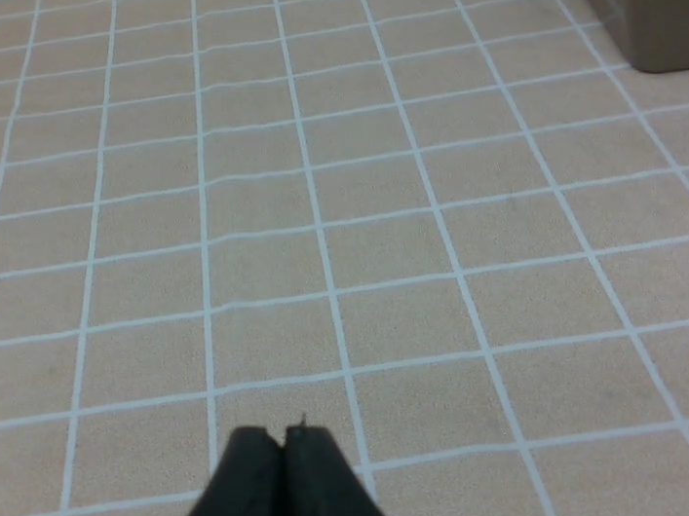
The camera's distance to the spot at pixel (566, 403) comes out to 28.8 cm.
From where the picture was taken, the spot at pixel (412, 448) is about 27.9 cm away.
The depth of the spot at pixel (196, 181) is 39.1 cm.
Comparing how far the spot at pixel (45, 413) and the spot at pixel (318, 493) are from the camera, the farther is the spot at pixel (45, 413).
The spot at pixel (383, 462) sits 27.6 cm from the camera.
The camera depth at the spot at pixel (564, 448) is 27.6 cm.
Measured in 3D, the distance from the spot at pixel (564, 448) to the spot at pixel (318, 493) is 19.6 cm.
